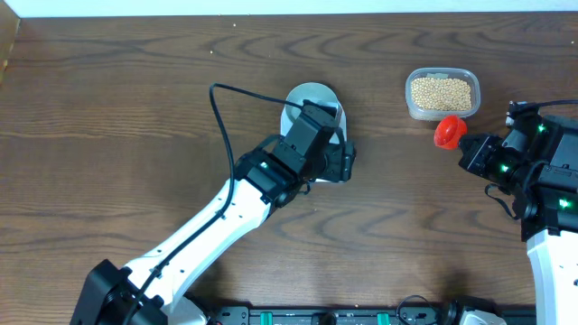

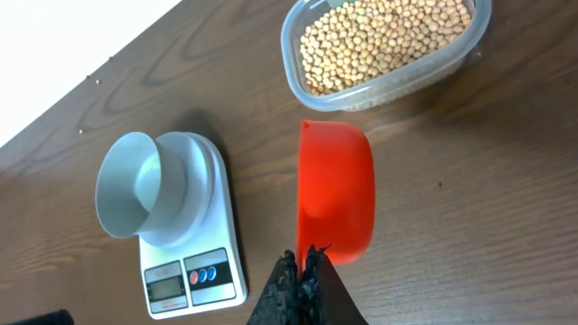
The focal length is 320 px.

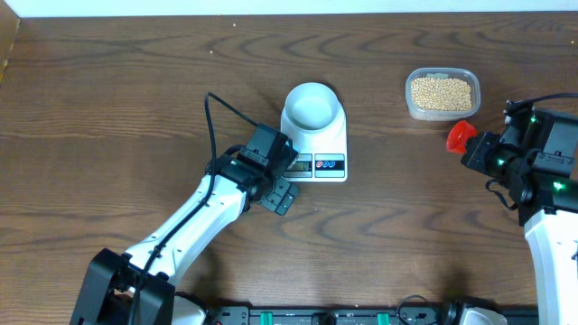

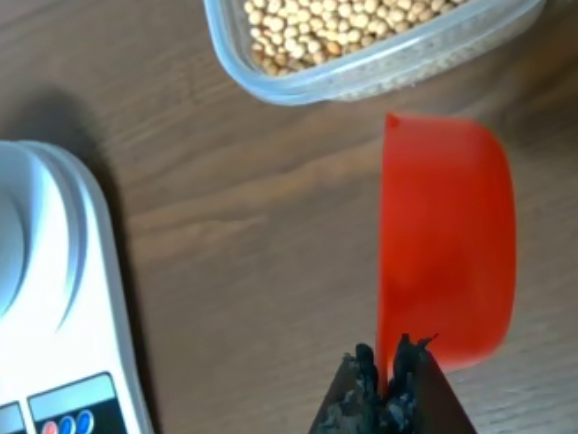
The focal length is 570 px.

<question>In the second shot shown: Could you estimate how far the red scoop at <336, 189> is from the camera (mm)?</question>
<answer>111 mm, roughly.</answer>
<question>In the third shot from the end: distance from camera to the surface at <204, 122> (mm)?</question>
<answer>Maybe 436 mm.</answer>
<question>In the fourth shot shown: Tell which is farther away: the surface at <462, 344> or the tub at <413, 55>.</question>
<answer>The more distant is the tub at <413, 55>.</answer>
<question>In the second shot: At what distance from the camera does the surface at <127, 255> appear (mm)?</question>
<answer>Its depth is about 468 mm.</answer>
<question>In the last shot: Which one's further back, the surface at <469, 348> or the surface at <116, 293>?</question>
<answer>The surface at <116, 293> is the farther one.</answer>
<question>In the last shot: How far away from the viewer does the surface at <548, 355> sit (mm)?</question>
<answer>239 mm, roughly.</answer>
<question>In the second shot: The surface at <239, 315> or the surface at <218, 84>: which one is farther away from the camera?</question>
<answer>That's the surface at <218, 84>.</answer>
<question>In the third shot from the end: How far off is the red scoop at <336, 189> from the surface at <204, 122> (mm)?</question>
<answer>approx 355 mm</answer>
